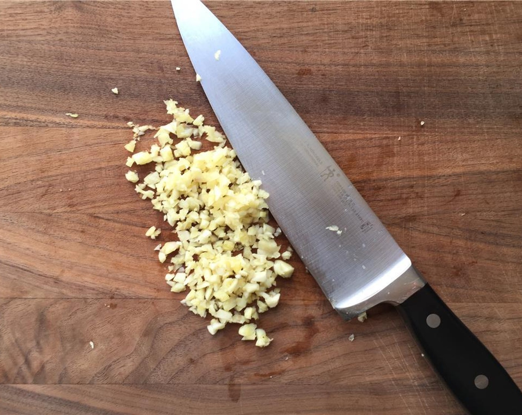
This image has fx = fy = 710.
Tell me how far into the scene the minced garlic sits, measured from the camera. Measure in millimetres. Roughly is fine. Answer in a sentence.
The camera is 384 mm from the minced garlic.
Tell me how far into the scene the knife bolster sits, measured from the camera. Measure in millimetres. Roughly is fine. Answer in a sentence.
The camera is 370 mm from the knife bolster.
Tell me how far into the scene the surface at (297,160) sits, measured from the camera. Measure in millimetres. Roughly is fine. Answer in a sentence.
The camera is 383 mm from the surface at (297,160).
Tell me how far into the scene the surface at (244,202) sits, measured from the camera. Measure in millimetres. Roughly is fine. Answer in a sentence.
The camera is 379 mm from the surface at (244,202).
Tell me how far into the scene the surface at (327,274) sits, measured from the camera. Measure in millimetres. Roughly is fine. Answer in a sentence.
The camera is 380 mm from the surface at (327,274).
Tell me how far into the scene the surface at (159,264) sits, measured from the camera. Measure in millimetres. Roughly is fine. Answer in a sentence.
The camera is 388 mm from the surface at (159,264).
